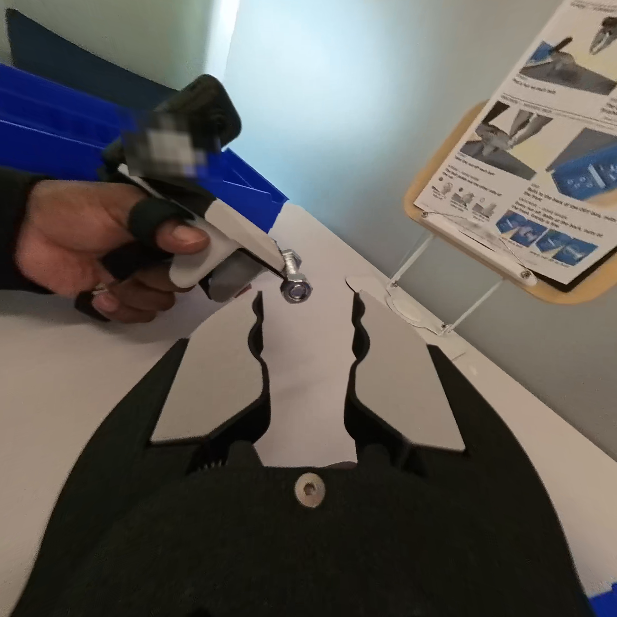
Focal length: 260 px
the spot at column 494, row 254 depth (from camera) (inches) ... 16
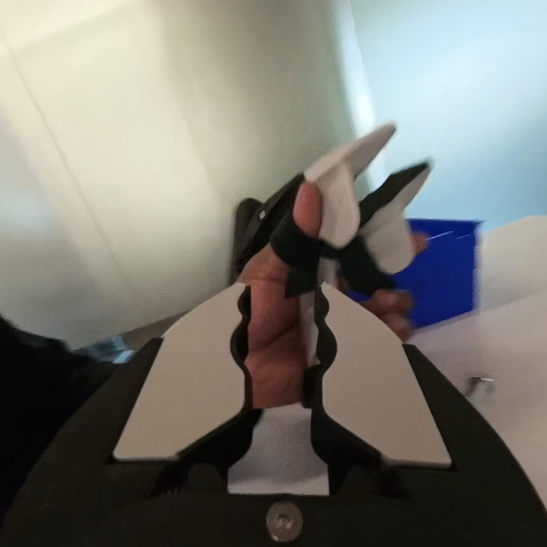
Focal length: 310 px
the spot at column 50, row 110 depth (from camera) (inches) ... 47
